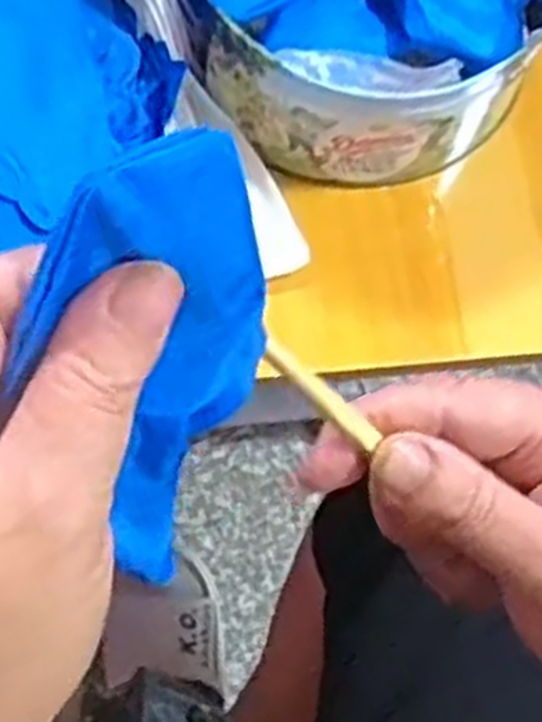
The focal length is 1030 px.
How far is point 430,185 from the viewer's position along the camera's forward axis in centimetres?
53.4

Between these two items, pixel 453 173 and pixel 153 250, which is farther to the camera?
pixel 453 173

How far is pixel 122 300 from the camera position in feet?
0.703

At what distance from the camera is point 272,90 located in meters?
0.481

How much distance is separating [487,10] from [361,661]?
332mm

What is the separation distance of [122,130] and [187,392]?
30.8cm

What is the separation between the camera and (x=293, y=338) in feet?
1.609

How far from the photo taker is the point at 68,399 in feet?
0.686

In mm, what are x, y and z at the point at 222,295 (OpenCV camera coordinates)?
(-11, -14, 226)

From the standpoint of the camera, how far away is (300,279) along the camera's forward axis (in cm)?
50.3

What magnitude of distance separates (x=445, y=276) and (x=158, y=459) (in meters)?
0.315

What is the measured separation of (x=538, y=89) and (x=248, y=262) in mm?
379

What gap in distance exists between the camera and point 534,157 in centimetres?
54.4

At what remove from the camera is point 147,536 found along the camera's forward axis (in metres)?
0.236

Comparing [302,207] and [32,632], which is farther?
[302,207]

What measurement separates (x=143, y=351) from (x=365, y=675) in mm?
373

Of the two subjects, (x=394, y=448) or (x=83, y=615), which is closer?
(x=83, y=615)

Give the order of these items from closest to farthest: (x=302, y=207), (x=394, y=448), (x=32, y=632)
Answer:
(x=32, y=632) < (x=394, y=448) < (x=302, y=207)

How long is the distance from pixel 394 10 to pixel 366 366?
0.170 meters

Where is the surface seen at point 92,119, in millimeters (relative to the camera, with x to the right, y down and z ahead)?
(-86, -114, 501)

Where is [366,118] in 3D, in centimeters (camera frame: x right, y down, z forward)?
(4.2, -10.7, 47.7)

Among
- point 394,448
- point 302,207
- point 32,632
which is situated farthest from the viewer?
point 302,207

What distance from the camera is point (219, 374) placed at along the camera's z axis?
230 mm
